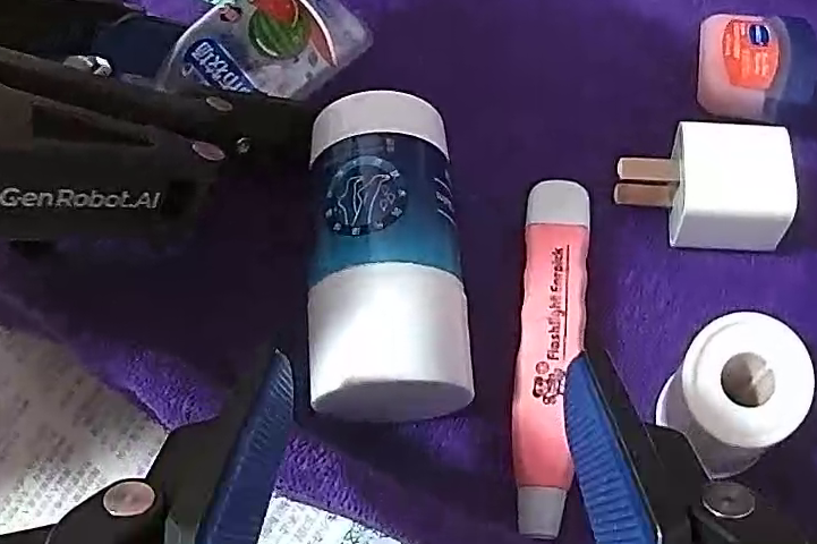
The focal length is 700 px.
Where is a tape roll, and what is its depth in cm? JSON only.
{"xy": [743, 387], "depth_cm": 13.0}
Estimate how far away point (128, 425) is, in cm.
17.3
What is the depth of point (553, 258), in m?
0.16
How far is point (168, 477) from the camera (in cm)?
7.9
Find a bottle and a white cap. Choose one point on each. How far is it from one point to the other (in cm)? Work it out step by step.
Bottle: pixel (385, 285), depth ≈ 14.2 cm
White cap: pixel (536, 504), depth ≈ 13.6 cm
Offset in the image plane ≈ 5.7 cm
Depth offset = 14.2 - 13.6 = 0.6 cm
Distance = √(offset in the image plane² + depth offset²) = √(5.7² + 0.6²) = 5.7 cm
